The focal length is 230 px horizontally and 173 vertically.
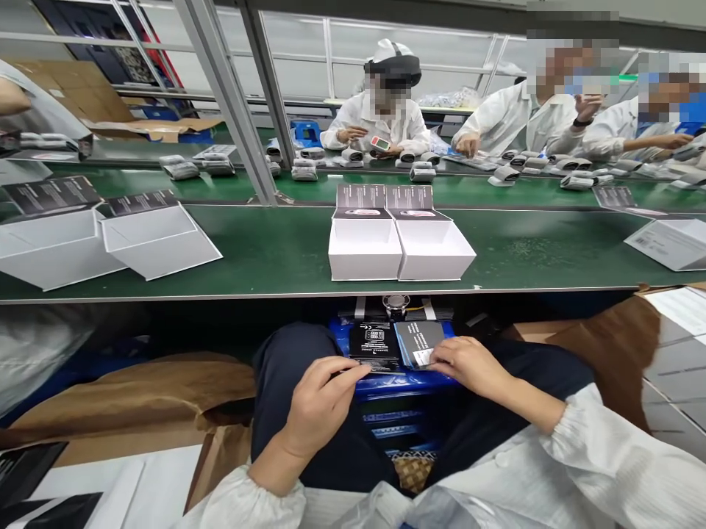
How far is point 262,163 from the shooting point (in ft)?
1.714

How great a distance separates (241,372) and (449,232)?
0.595 meters

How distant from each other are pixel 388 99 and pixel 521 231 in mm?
1289

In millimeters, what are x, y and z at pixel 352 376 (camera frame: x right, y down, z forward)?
(1, 170, 269)

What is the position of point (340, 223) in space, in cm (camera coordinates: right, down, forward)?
(-2.0, -9.9, 41.8)

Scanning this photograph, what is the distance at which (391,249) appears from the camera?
1.196ft

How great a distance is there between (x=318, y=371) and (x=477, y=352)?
0.244 meters

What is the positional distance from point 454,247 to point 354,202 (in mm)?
293

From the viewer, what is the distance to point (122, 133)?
2.432 meters

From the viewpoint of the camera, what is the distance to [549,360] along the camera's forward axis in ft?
1.337

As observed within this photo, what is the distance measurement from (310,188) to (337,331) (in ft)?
2.039

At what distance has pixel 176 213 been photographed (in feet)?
1.487

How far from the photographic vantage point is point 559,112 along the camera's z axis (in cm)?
95.5

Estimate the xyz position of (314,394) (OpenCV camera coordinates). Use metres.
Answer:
(-0.039, 0.186, 0.259)

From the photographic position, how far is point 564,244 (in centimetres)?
49.1

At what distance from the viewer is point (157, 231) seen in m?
0.439

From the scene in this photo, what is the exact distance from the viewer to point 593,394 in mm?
334
